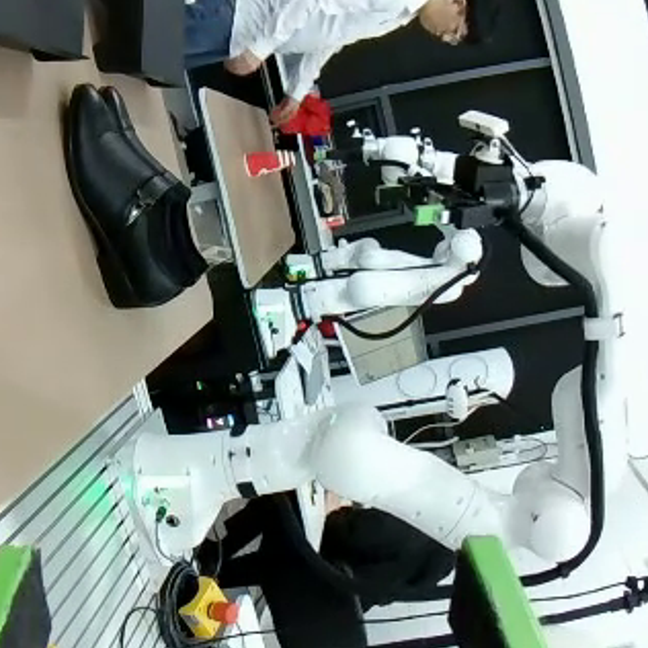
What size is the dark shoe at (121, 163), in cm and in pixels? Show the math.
Real size ≈ 26.2 cm
Opposite edges: (96, 89), (168, 300)
Size in pixels = √((168 − 96)² + (300 − 89)²) = 223 px
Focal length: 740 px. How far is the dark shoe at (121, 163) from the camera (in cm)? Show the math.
Distance from the camera = focal length × real size ÷ size in pixels = 740 × 26.2 ÷ 223 = 86.9 cm
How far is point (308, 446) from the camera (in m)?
1.072
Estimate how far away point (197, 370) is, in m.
2.193
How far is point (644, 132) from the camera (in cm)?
363.1
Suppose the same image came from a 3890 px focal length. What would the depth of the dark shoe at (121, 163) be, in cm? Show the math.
Distance from the camera = focal length × real size ÷ size in pixels = 3890 × 26.2 ÷ 223 = 457.0 cm
